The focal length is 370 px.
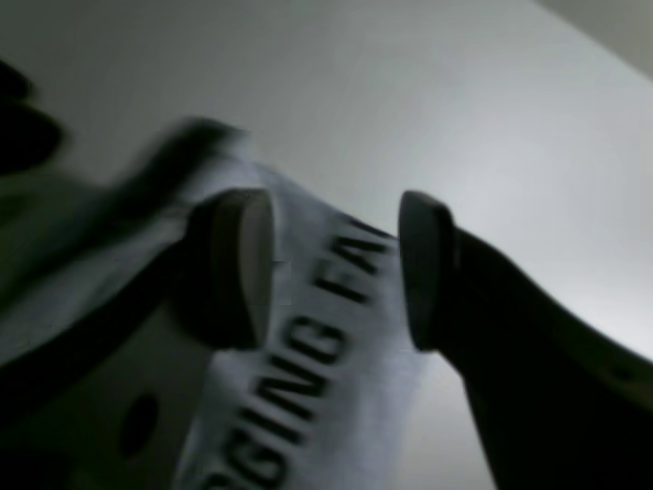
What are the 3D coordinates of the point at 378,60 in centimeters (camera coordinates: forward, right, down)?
(29.7, 4.2, -14.7)

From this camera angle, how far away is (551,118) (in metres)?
0.319

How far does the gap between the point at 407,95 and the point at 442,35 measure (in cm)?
7.3

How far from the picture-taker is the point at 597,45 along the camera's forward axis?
35.2cm

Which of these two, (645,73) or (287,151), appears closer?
(287,151)

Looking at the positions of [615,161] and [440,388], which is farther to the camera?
[615,161]

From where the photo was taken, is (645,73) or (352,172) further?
(645,73)

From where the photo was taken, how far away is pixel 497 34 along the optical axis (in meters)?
0.329

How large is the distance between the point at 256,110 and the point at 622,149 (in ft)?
1.057

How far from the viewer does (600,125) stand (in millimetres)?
329

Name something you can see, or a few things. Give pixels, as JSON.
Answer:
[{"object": "grey T-shirt", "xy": [321, 354]}]

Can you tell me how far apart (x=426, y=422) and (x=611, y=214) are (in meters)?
0.237

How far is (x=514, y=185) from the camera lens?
0.296 m

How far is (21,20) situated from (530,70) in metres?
0.389

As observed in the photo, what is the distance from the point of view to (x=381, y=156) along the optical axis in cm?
27.9

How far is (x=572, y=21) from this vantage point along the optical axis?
352 millimetres

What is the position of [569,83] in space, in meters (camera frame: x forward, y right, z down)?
(0.333, 0.223, -0.148)

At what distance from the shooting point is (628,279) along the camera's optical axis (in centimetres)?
29.5
